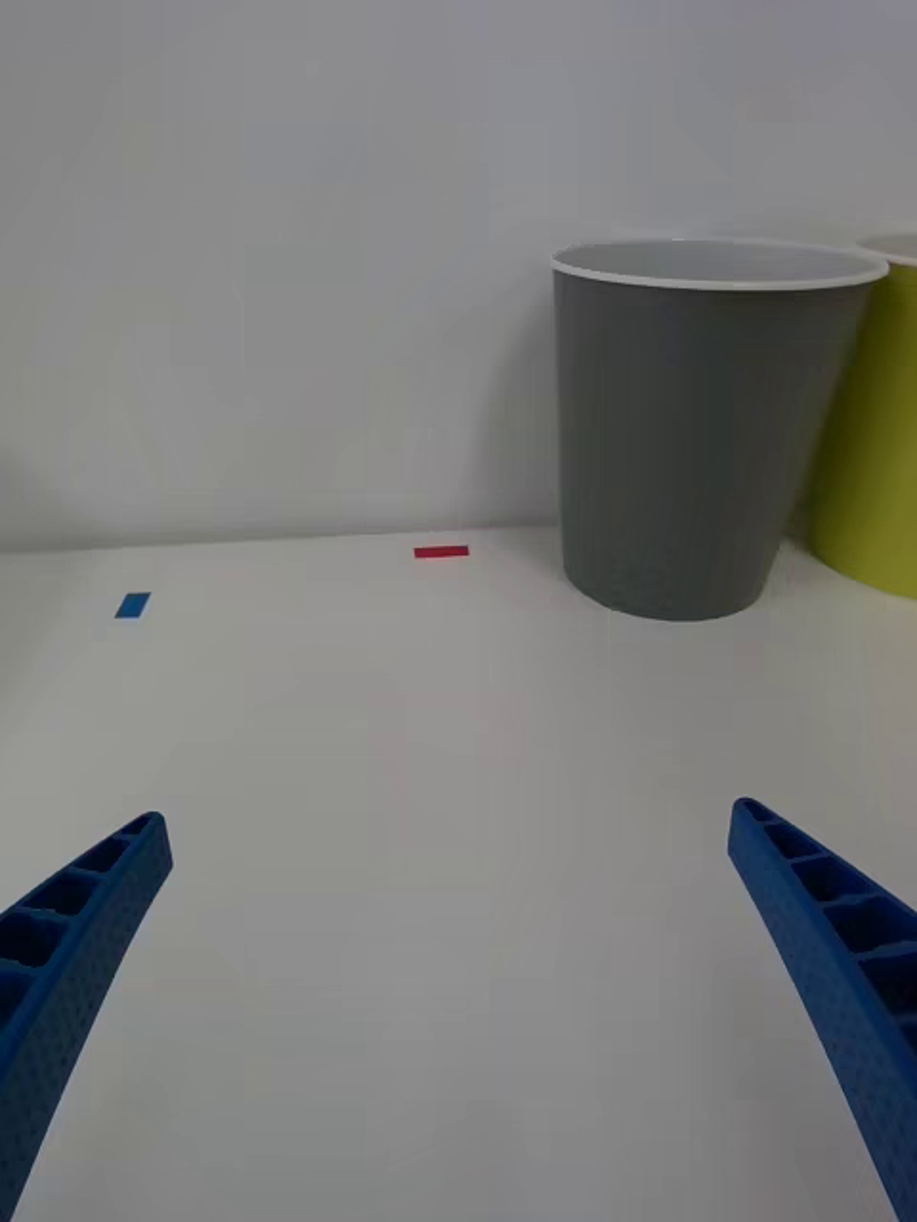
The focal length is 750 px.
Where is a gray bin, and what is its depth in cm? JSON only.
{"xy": [698, 442], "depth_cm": 46.0}
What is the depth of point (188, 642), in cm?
52.6
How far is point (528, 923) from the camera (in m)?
0.324
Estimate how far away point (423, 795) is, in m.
0.395
